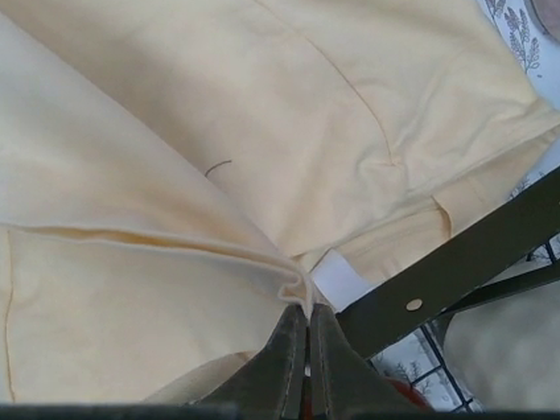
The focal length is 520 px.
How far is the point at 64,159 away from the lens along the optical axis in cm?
21.7

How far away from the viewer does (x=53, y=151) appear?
0.217 m

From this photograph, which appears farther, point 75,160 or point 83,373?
point 83,373

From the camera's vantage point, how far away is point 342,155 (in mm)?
280

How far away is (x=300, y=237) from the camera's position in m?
0.281

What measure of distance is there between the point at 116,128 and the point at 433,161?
0.170 metres

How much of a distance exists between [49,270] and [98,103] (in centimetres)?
8.1

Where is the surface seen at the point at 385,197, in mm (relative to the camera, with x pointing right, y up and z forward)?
(59, 7, 289)

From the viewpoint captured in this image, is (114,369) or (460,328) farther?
(460,328)

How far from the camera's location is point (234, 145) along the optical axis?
0.875 feet

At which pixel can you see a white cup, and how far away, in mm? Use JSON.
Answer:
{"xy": [559, 358], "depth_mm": 224}

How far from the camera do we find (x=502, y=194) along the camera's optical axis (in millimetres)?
307

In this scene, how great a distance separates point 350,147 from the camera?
0.922 feet

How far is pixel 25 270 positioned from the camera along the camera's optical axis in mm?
241

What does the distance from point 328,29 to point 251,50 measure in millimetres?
41

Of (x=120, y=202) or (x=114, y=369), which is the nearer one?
(x=120, y=202)

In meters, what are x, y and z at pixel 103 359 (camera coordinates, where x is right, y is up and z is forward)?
(-0.082, -0.070, 0.241)

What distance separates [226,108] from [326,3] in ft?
0.238
